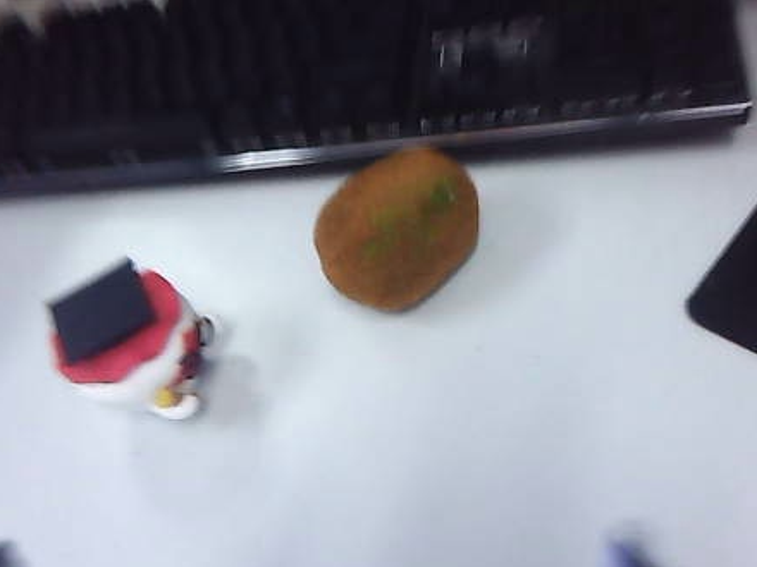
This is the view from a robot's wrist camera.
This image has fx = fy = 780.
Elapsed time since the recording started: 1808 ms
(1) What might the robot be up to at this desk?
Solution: It seems to be moving above the small items on the desk, perhaps to pick one up, though the photo doesn't make the task certain.
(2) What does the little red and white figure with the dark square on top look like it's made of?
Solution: It looks like it's made of painted plastic or a similar hard, molded material.
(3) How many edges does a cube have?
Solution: A cube has 12 edges.
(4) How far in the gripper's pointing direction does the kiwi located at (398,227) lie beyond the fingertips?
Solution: roughly 19.2 centimeters
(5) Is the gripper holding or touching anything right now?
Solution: Nothing that can be seen
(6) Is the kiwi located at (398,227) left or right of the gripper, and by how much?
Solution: right by 1.0 centimeters
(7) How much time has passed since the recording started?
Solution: 1808 ms have passed since the recording started.
